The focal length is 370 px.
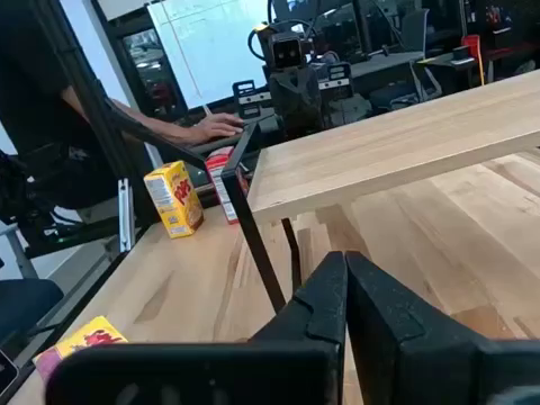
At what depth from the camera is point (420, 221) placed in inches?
18.17

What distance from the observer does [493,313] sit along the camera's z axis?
0.948 feet

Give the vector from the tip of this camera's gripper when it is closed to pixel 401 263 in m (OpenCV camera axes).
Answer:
(0.123, 0.050, 0.287)

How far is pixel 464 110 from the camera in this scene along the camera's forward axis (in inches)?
12.99

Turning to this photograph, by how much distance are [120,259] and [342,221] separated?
0.419m

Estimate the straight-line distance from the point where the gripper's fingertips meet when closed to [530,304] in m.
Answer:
0.271

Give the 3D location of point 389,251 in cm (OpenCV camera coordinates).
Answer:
(14.4, 5.9, 42.4)

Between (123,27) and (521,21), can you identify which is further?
(123,27)

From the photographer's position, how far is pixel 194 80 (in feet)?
11.537

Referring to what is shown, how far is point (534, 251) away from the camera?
337mm

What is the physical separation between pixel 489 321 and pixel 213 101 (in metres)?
3.545

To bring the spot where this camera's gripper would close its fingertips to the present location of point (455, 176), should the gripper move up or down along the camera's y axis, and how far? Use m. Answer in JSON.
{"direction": "up", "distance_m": 0.061}

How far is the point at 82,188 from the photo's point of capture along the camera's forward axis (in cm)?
87.6

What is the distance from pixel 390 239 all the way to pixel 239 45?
3.291 metres

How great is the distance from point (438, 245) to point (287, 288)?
181 mm

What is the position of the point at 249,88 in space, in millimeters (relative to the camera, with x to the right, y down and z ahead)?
(-30, -175, 567)

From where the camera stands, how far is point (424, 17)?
9.234 feet

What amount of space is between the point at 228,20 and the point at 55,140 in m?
2.869

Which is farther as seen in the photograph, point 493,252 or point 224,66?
point 224,66

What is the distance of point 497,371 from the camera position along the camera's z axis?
0.032 metres

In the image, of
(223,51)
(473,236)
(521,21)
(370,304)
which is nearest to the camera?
(370,304)

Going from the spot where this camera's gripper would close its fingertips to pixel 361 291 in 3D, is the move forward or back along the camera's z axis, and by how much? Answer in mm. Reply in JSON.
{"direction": "back", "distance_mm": 28}

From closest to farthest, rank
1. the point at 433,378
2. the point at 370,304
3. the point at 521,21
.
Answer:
1. the point at 433,378
2. the point at 370,304
3. the point at 521,21

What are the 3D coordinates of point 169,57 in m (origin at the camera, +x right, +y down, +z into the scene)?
(-0.912, -1.330, 3.473)

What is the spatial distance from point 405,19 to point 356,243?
10.015ft

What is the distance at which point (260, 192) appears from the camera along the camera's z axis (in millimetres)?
298

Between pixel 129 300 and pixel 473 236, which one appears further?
pixel 129 300
